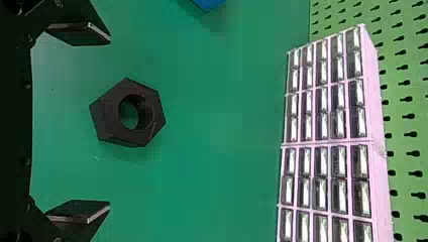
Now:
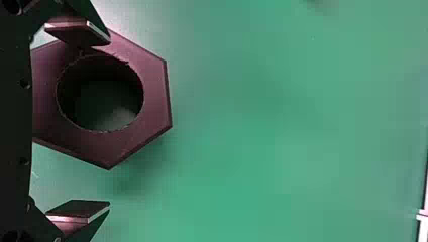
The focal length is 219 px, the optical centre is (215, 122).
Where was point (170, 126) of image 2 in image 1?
[165, 122]
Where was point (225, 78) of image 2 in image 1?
[176, 89]
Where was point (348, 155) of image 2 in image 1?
[245, 121]
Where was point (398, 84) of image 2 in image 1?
[267, 75]
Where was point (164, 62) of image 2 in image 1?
[157, 92]
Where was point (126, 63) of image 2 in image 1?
[142, 95]
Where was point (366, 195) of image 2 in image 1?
[256, 140]
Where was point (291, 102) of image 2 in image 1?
[212, 96]
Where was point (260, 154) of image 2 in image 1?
[201, 128]
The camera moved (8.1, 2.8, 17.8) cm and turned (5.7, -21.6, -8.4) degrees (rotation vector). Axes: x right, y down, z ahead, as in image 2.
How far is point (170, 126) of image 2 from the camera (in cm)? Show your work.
In image 1: (165, 122)
Lens distortion: small
Corrected for the turn = (165, 122) rotated by (-5.7, 21.6, 8.4) degrees = (247, 143)
Shift in x = 247 - 170 = 77 px
Pixels from centre = 247 - 215 = 32 px
Depth = (focal length * move right - pixels from centre * move ahead) / shift = (219 * 8.1 - 32 * 17.8) / 77 = (1773.9 - 569.6) / 77 = 1204.3 / 77 = 15.6 cm
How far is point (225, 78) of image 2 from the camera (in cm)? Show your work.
In image 1: (176, 89)
Lens distortion: small
Corrected for the turn = (176, 89) rotated by (-5.7, 21.6, 8.4) degrees = (263, 112)
Shift in x = 263 - 225 = 38 px
Pixels from centre = 263 - 215 = 48 px
Depth = (focal length * move right - pixels from centre * move ahead) / shift = (219 * 8.1 - 48 * 17.8) / 38 = (1773.9 - 854.4) / 38 = 919.5 / 38 = 24.2 cm
